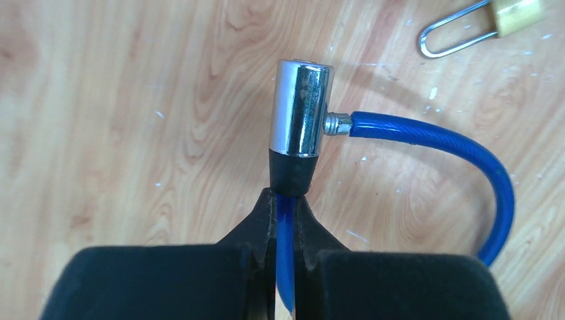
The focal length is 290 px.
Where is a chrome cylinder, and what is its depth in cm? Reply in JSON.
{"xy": [304, 77], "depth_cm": 11.3}
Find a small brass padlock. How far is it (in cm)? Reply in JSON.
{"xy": [520, 18], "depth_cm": 18.5}
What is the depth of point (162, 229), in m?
0.276
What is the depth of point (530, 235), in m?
0.238
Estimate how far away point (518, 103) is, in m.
0.210
